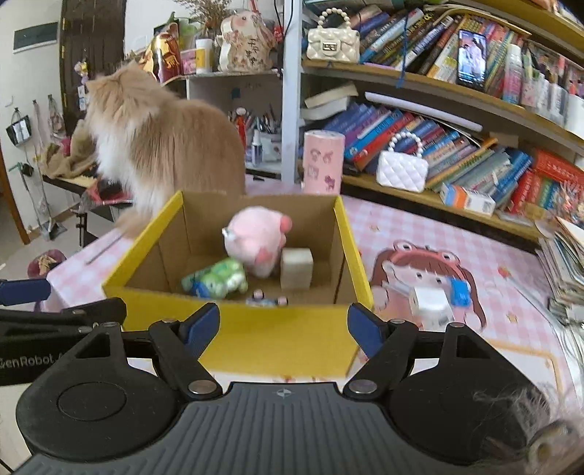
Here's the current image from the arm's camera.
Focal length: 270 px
(1) Sweeping across the image from its left edge, which of the pale cube at (296, 268) or the small white cube at (431, 305) would the gripper draw level with first?
Solution: the pale cube
(2) Working leftmost-first in the camera view, which should be grasped before the other, the small white cube at (431, 305) or the pale cube at (296, 268)?
Solution: the pale cube
